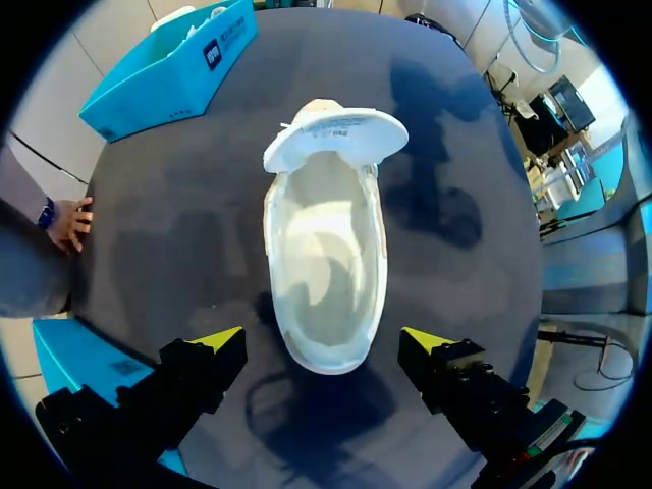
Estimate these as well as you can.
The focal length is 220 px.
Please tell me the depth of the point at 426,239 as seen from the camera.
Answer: 24.9 cm.
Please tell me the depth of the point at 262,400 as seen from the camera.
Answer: 20.8 cm.
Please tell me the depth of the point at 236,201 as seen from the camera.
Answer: 24.8 cm.
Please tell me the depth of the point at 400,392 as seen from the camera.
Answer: 21.6 cm.
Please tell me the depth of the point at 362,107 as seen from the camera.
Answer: 28.1 cm.
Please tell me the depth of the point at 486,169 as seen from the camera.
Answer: 27.6 cm.
